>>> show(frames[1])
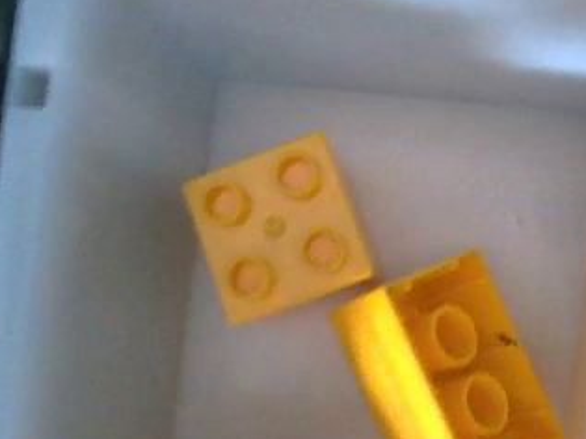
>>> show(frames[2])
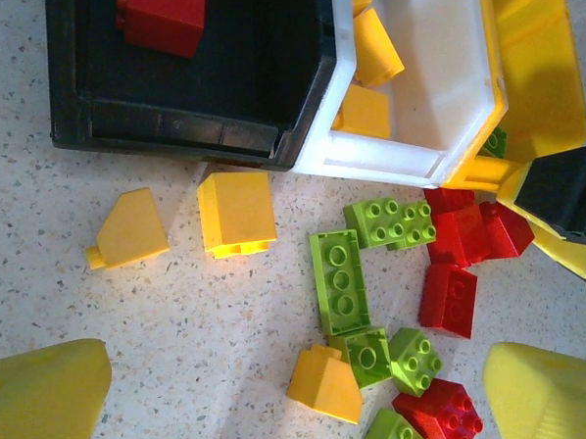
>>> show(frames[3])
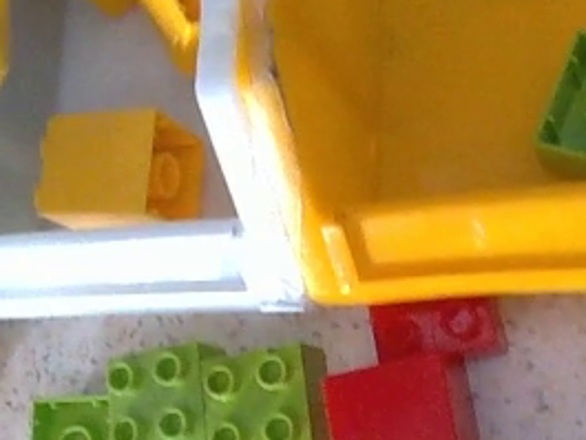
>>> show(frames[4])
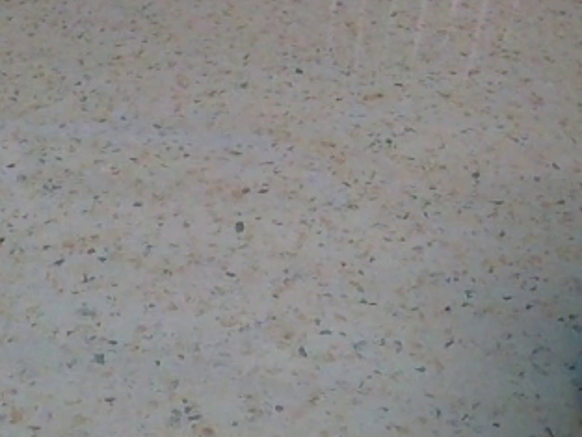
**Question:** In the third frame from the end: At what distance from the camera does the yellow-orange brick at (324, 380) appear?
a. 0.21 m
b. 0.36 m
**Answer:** a

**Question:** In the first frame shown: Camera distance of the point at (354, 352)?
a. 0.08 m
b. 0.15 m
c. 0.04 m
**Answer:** b

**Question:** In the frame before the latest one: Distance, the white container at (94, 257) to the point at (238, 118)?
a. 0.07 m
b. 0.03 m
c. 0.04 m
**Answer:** a

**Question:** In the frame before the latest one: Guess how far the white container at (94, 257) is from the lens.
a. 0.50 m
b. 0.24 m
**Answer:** b

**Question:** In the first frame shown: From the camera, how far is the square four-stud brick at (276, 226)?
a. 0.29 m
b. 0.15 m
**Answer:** b

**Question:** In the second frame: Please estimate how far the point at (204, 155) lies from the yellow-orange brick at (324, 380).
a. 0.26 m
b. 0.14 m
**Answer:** b

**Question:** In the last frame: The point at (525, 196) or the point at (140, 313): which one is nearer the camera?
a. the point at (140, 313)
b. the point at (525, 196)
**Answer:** a

